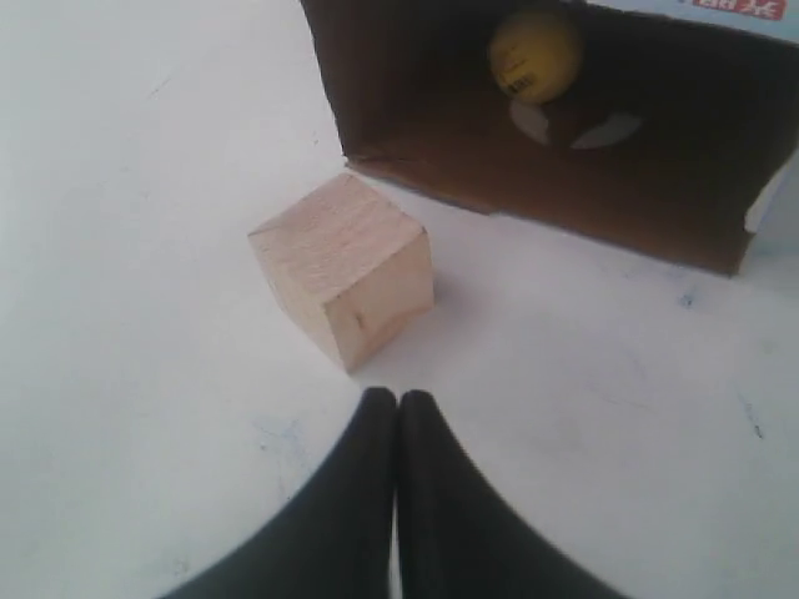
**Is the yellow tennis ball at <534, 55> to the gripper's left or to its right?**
right

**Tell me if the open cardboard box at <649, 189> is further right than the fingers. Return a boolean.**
True

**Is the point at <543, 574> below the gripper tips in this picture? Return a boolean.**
True

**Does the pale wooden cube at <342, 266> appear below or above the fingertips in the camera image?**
Above

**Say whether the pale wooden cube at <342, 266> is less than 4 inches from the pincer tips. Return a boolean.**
False

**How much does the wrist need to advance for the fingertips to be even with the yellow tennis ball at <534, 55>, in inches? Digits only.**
12.6

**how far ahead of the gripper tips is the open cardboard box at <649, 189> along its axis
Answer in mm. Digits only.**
250

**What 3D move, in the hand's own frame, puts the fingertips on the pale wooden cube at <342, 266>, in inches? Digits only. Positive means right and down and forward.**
(-0.9, 0.8, 6.1)

